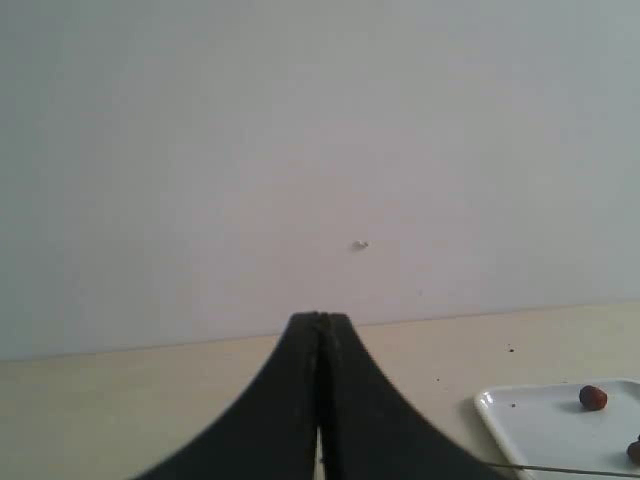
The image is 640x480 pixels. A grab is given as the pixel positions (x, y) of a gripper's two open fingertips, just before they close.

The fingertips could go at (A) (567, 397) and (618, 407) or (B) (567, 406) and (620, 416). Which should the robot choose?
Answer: A

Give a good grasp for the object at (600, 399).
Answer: [[577, 409], [608, 397]]

